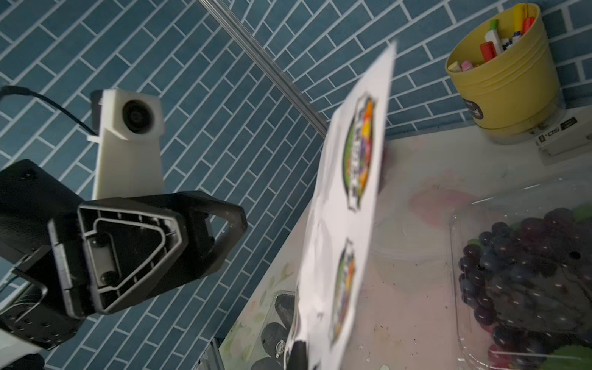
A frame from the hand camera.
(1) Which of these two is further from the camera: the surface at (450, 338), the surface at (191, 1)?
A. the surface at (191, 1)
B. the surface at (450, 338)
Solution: A
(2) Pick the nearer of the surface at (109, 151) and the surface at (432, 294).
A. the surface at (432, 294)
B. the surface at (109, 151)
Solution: B
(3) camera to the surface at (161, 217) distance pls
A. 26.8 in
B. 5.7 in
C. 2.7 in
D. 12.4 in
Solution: B
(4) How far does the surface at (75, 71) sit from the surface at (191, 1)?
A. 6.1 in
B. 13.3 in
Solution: B
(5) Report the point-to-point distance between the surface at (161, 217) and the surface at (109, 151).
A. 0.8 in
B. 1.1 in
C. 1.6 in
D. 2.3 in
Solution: D
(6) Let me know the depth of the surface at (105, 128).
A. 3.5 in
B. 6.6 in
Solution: B
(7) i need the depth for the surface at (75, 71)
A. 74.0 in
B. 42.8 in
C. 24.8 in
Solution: C
